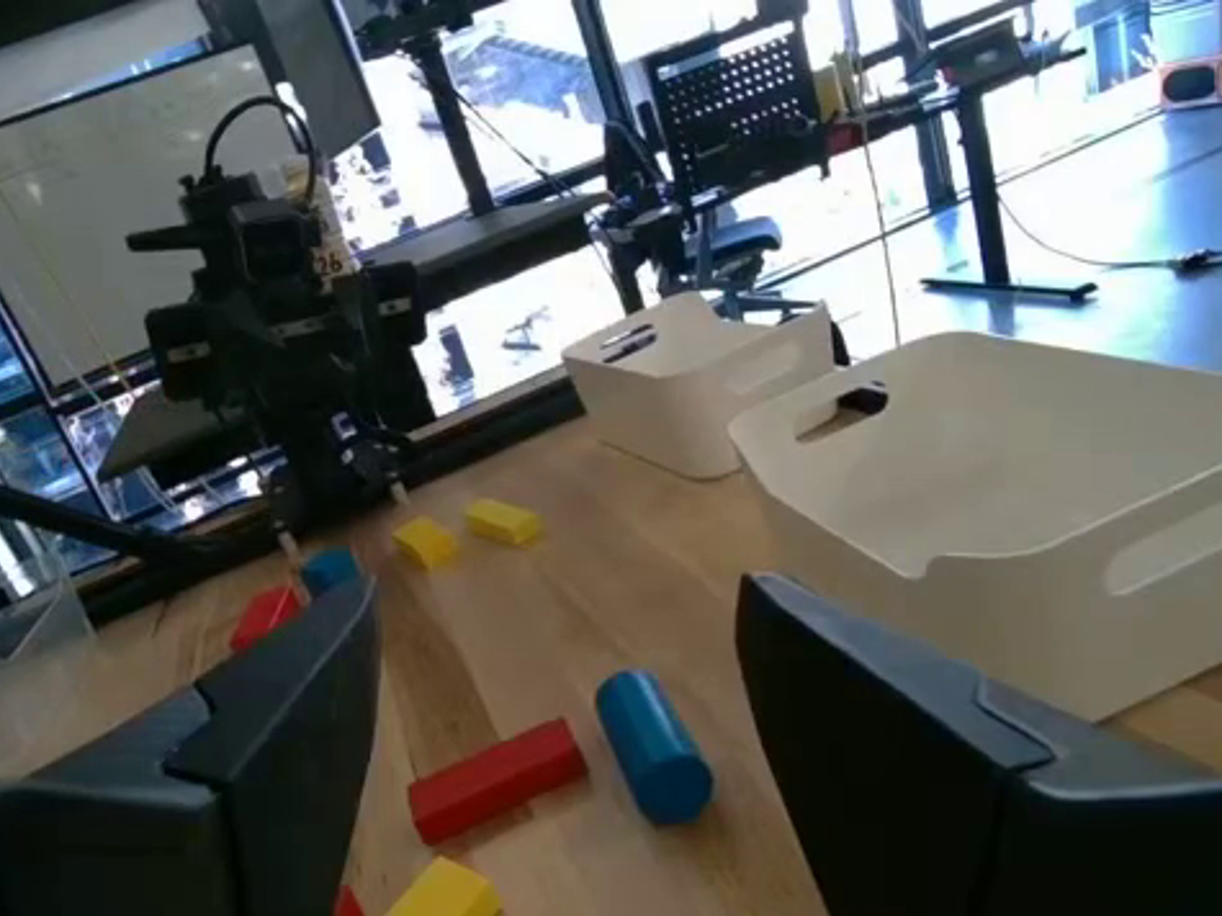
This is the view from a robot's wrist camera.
The camera's distance to the red bar at pixel 477,788 comes out to 35 centimeters.
Measured end to end, the blue cylinder at pixel 665,770 is approximately 6 centimeters.
As for the white bin at pixel 1043,515 and the blue cylinder at pixel 665,770, the farther away is the white bin.
The blue cylinder at pixel 665,770 measures 3 centimeters across.
